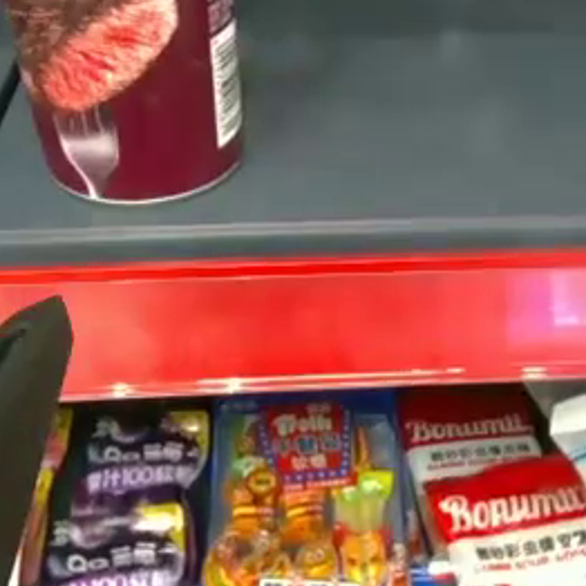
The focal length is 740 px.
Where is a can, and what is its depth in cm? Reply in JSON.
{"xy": [117, 7], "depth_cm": 18.7}
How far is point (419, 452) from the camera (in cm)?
63.9
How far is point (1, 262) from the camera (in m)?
0.21
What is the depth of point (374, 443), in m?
0.62
